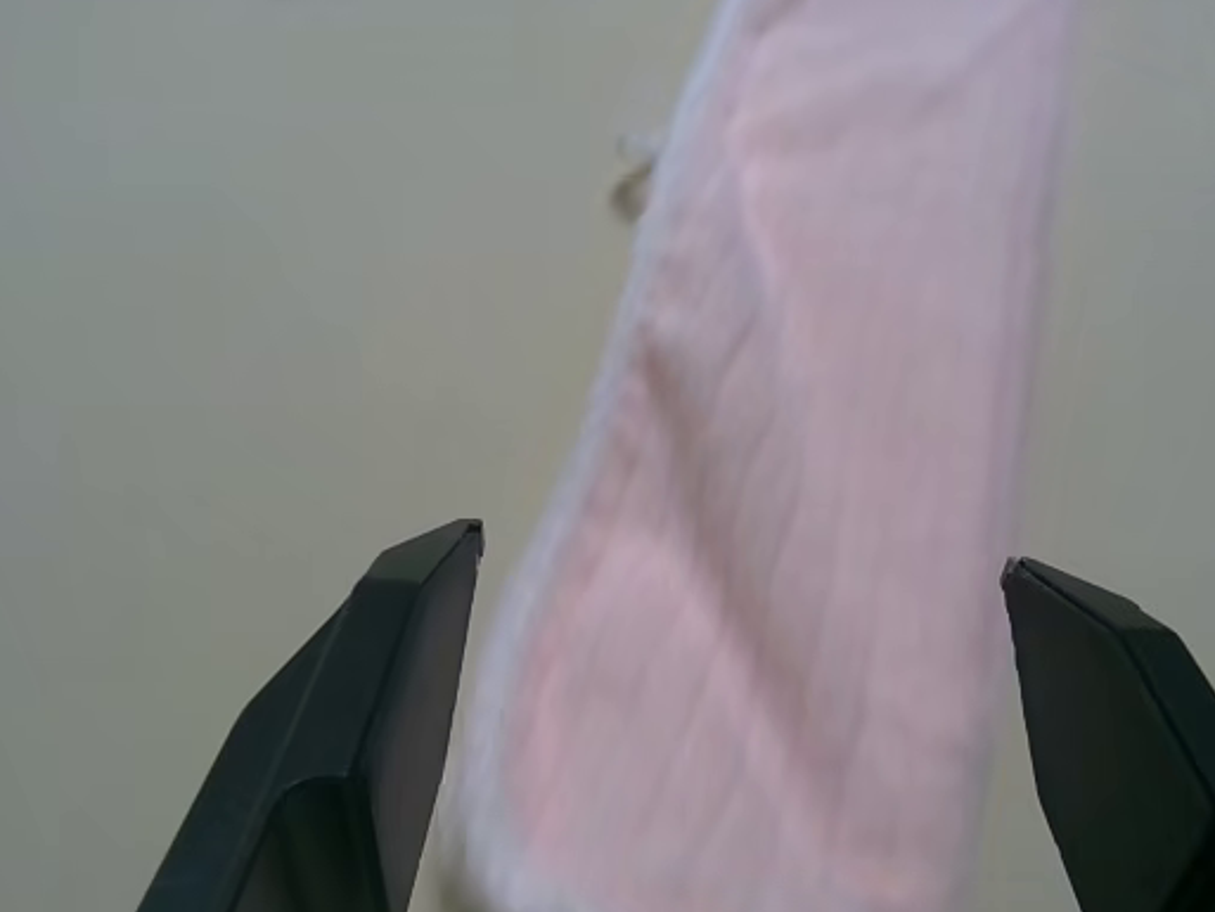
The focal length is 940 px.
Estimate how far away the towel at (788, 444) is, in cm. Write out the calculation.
Actual size: about 10.6 cm
Edges: (585, 423), (1016, 468)
Size in pixels = sqrt((1016 - 585)^2 + (468 - 423)^2) = 433 px
Depth = focal length * actual size / size in pixels = 940 * 10.6 / 433 = 23.0 cm
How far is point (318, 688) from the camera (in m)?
0.086
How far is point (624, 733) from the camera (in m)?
0.205
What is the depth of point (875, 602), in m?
0.212
